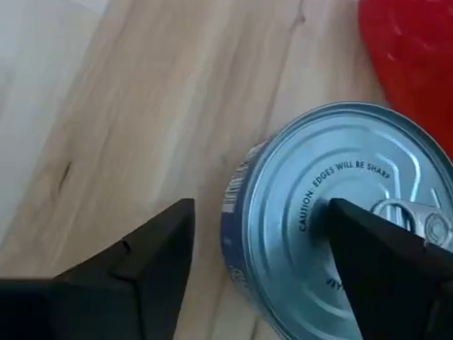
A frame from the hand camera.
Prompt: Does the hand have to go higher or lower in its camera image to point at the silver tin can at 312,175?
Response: Up

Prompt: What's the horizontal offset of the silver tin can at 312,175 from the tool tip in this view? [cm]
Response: 1.6 centimetres right

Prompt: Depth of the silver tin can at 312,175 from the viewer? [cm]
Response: About 10.8 centimetres

